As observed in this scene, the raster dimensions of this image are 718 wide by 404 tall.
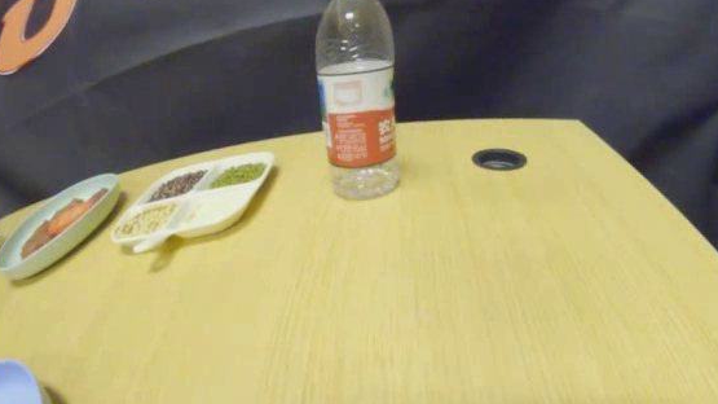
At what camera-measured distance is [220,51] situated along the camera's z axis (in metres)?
0.643

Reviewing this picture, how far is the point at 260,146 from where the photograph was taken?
59.0 centimetres

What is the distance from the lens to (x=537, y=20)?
0.605 meters

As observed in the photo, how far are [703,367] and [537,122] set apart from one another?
497mm

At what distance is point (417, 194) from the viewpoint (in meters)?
0.398

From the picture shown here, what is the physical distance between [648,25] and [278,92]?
0.638 m

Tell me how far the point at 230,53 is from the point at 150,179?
0.264m

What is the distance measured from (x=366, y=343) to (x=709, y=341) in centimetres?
22.3

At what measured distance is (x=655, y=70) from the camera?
1.914 ft

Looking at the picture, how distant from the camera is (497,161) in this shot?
1.505 feet

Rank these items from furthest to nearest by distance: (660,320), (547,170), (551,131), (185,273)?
(551,131), (547,170), (185,273), (660,320)

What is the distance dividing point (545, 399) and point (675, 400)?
7.8cm

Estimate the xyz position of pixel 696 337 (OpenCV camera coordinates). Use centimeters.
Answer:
(21.2, 9.0, 18.7)

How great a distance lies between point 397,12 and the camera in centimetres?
61.5

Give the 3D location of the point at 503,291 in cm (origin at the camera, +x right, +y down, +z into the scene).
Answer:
(9.5, 6.7, 25.6)

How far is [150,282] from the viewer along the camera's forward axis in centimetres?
32.6

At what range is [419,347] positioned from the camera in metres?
0.222

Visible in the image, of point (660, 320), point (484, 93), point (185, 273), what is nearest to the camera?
point (660, 320)

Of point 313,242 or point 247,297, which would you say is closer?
point 247,297

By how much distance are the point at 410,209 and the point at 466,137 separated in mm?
213

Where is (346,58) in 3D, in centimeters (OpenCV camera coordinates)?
(-1.9, -13.6, 32.8)

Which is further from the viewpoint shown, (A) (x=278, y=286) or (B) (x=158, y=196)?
(B) (x=158, y=196)

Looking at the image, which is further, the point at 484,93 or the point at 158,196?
the point at 484,93
